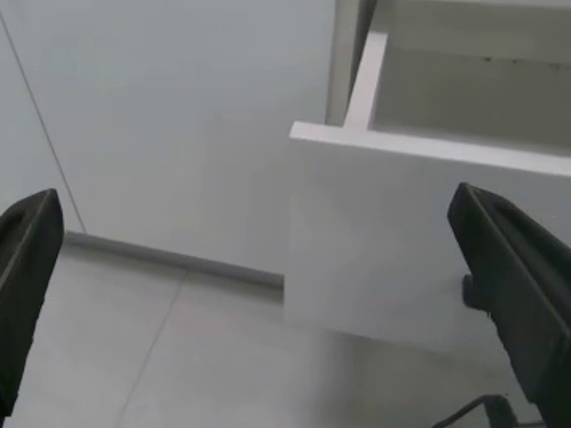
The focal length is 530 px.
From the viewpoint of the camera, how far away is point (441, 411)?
756 millimetres

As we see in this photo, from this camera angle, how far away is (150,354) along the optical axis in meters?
0.798

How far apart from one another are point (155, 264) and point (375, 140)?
653mm

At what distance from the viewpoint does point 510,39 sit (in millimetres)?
706

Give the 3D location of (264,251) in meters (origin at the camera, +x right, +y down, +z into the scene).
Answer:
(-0.033, 0.053, 0.759)

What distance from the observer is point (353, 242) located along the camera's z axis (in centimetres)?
40.1

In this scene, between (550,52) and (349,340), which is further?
(349,340)

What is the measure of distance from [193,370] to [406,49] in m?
0.548

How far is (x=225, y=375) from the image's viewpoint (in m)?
0.779

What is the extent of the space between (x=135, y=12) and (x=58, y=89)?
0.165 meters

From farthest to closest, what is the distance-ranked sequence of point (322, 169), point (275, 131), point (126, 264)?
point (126, 264) → point (275, 131) → point (322, 169)

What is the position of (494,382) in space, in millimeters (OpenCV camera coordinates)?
(296, 241, 792)

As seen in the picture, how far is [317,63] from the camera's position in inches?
21.41

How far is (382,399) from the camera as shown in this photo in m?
0.764

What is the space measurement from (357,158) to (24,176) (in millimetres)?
601

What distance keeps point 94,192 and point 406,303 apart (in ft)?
1.643

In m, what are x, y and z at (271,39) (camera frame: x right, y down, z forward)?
(-0.017, -0.175, 0.535)

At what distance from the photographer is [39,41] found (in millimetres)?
588

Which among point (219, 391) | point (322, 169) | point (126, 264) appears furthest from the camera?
point (126, 264)

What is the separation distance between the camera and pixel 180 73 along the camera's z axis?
1.908 ft

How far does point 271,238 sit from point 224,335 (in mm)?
195

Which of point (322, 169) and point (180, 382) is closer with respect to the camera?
point (322, 169)

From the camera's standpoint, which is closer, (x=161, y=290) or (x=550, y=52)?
(x=550, y=52)
